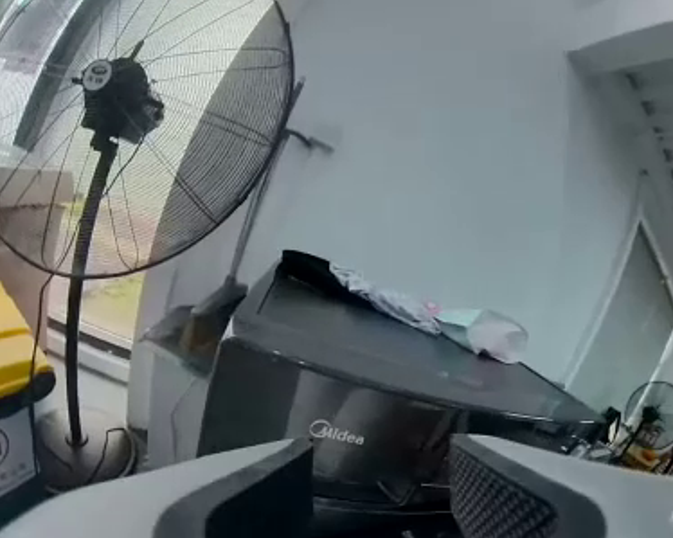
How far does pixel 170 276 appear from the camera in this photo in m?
0.817

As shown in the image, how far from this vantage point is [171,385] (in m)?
0.689

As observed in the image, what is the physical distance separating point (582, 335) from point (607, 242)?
0.656m

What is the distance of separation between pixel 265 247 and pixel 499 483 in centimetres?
87.3

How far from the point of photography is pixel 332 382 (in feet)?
0.633

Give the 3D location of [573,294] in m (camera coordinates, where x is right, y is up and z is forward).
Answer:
(1.371, -0.112, 1.217)

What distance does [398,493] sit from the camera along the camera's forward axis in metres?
0.208

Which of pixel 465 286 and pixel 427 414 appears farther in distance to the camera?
pixel 465 286

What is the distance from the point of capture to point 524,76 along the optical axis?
92.1cm

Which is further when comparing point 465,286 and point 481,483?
point 465,286

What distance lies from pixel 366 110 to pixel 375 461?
3.153 ft

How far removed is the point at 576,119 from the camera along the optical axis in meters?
1.011

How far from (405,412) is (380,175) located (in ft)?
2.743

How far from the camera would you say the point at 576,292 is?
122.4 cm

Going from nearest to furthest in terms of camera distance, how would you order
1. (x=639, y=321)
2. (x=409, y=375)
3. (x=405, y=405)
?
1. (x=405, y=405)
2. (x=409, y=375)
3. (x=639, y=321)

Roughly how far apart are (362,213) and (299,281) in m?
0.530

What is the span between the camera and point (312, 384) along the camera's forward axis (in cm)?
19.2

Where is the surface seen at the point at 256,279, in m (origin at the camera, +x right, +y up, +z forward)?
(-0.260, -0.032, 0.887)

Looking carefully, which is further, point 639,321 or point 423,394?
point 639,321

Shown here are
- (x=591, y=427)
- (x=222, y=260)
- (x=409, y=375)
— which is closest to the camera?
(x=409, y=375)

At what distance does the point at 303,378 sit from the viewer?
7.52 inches

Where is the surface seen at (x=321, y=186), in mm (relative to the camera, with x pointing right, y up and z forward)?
(-52, 267, 879)

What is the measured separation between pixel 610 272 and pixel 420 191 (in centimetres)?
160.1
